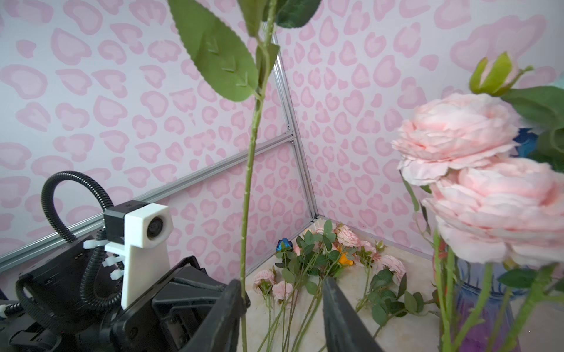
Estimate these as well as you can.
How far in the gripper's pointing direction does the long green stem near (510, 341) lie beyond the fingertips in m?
roughly 0.027 meters

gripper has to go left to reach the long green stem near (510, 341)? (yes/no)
no

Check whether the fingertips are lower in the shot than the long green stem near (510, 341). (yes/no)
no

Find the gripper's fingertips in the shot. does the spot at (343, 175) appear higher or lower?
higher

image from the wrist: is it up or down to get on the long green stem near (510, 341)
down

